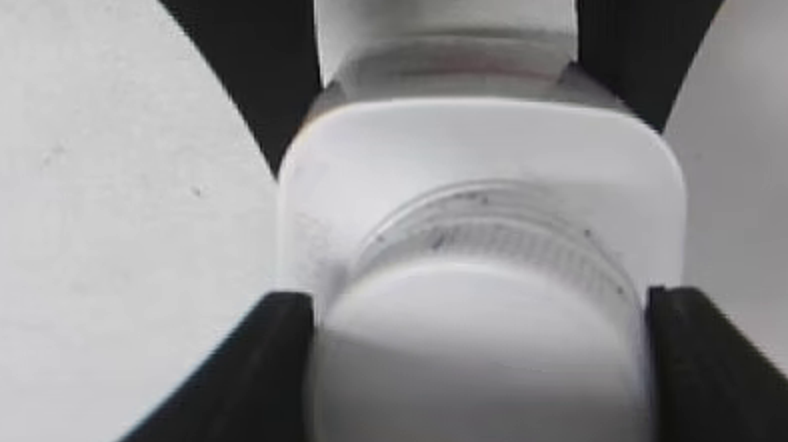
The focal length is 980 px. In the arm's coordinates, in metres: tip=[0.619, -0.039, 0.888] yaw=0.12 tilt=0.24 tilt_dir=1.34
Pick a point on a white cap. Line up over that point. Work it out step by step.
White cap: pixel (479, 429)
Going straight down, the gripper lands at: (483, 367)
Error right in the picture ≈ -0.003 m
Error up in the picture ≈ 0.005 m, ignoring height (the point only appears below the landing spot because of the viewpoint)
Picture right, in the arm's axes = (cos(yaw), sin(yaw)) = (cos(0.12), sin(0.12)) = (0.993, 0.120)
Picture up, in the arm's axes = (-sin(yaw), cos(yaw)) = (-0.120, 0.993)
Move = error right · picture right + error up · picture up = -0.003 · (0.993, 0.120) + 0.005 · (-0.120, 0.993) = (-0.004, 0.005) m
Goal = tip + move = (0.619, -0.039) + (-0.004, 0.005) = (0.615, -0.034) m
Distance to move = √((-0.004)² + 0.005²) = 0.006 m
Lined up before moving (within 0.02 m)? 0.006 < 0.02, so yes
